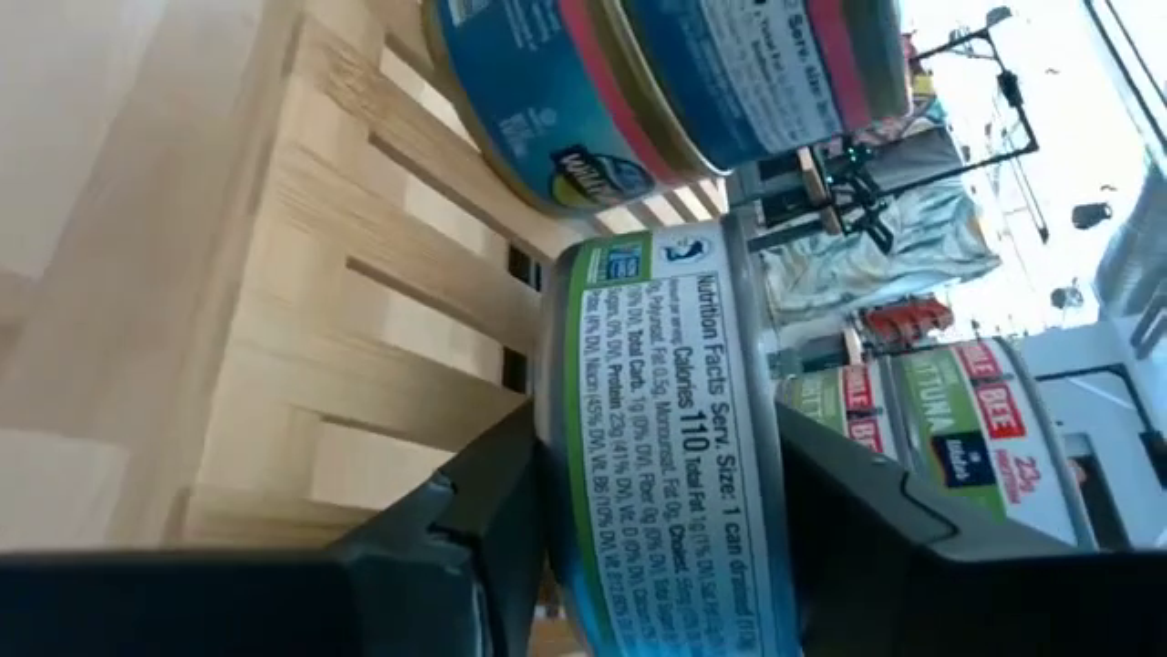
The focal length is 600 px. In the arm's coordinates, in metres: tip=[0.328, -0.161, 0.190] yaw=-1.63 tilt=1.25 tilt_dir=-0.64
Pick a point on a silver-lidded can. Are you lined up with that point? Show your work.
Silver-lidded can: at (673, 429)
Going straight down, the gripper lands at: (113, 544)
Gap right in the picture ≈ -0.023 m (as if seen from straight overhead; perspective puts the point's pixel right of the landing spot)
Gap up in the picture ≈ -0.011 m (as if seen from straight overhead; perspective puts the point's pixel above the landing spot)
Picture right, in the arm's axes = (cos(yaw), sin(yaw)) = (cos(-1.63), sin(-1.63)) = (-0.059, -0.998)
Picture up, in the arm's axes = (-sin(yaw), cos(yaw)) = (0.998, -0.059)
Move = gap right × picture right + gap up × picture up = -0.023 × (-0.059, -0.998) + (-0.011) × (0.998, -0.059) = (-0.010, 0.024) m
Goal = tip + move = (0.328, -0.161) + (-0.010, 0.024) = (0.318, -0.137) m
Length of the move = √((-0.010)² + 0.024²) = 0.026 m
Lined up (within 0.02 m)? 0.026 ≥ 0.02, so no
